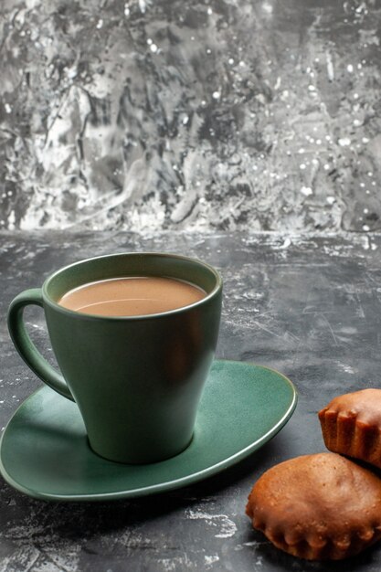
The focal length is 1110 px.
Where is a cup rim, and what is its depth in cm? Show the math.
Location: (138, 316)
Endpoints: (43, 294), (222, 281)
Size in pixels = √((222 - 43)² + (294 - 281)²) = 179 px
Real size ≈ 8.4 cm
Depth = focal length · real size / size in pixels = 1110 · 8.4 / 179 = 52.1 cm
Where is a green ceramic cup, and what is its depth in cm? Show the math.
Location: (127, 356)
Endpoints: (76, 263), (180, 451)
Size in pixels = √((180 - 76)² + (451 - 263)²) = 215 px
Real size ≈ 10.1 cm
Depth = focal length · real size / size in pixels = 1110 · 10.1 / 215 = 52.1 cm
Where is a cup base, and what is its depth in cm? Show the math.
Location: (141, 457)
Endpoints: (93, 452), (188, 446)
Size in pixels = √((188 - 93)² + (452 - 446)²) = 95 px
Real size ≈ 4.6 cm
Depth = focal length · real size / size in pixels = 1110 · 4.6 / 95 = 53.7 cm
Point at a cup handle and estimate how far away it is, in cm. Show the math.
Location: (28, 344)
Endpoints: (15, 298), (71, 400)
Size in pixels = √((71 - 15)² + (400 - 298)²) = 116 px
Real size ≈ 5.9 cm
Depth = focal length · real size / size in pixels = 1110 · 5.9 / 116 = 56.5 cm
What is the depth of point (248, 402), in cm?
56.7
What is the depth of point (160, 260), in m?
0.563
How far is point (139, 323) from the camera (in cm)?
49.8
